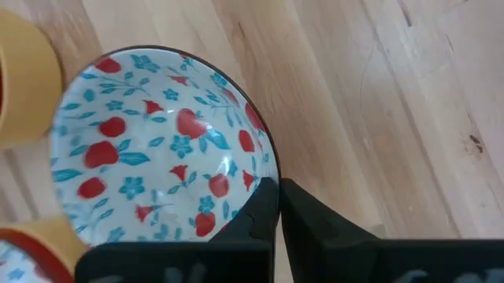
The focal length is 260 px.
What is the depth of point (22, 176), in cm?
21.7
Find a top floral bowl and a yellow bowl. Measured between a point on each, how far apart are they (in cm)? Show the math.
Top floral bowl: pixel (163, 158), depth ≈ 15.9 cm
Yellow bowl: pixel (30, 73), depth ≈ 16.3 cm
Offset across the image ≈ 10.2 cm
Depth offset = 16.3 - 15.9 = 0.4 cm
Straight-line distance = √(offset across the image² + depth offset²) = √(10.2² + 0.4²) = 10.2 cm
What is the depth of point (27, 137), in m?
0.18
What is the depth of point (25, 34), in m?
0.17
